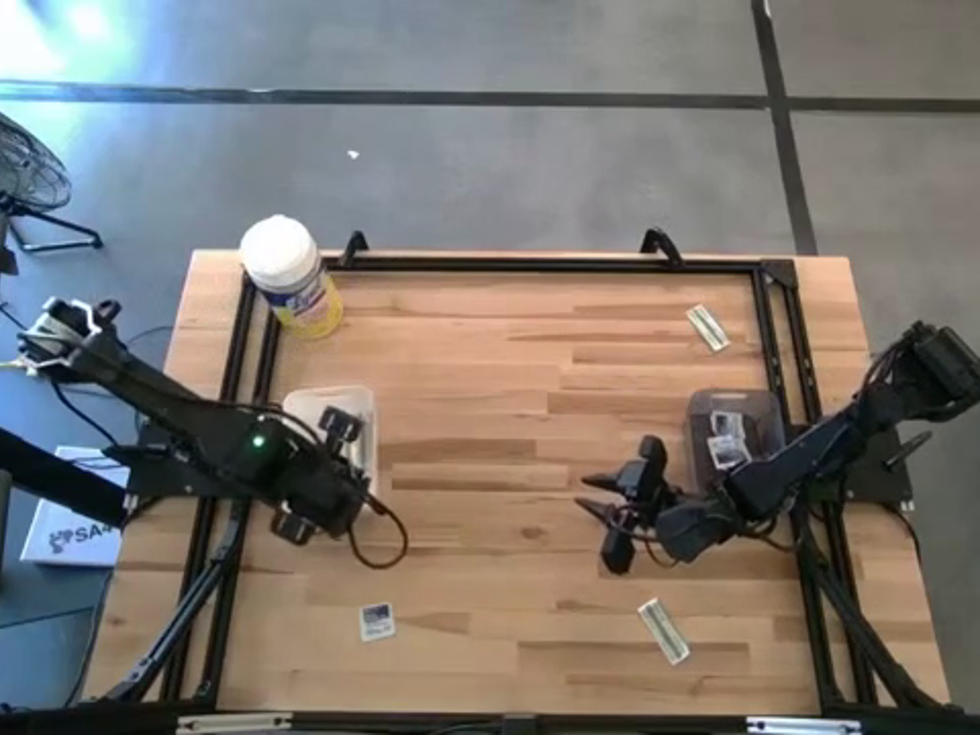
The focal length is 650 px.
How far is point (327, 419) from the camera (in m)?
0.852
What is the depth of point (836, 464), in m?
0.874
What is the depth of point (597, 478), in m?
0.913
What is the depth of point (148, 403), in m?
0.661
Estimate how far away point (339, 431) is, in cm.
84.5
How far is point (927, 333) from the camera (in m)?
0.691
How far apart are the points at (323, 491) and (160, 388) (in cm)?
19.7
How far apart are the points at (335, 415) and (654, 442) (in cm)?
43.1
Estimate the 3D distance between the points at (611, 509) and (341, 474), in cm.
34.9
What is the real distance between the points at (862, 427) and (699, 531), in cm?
20.6
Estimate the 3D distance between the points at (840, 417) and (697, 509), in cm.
18.3
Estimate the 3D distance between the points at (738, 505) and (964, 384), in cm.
27.2
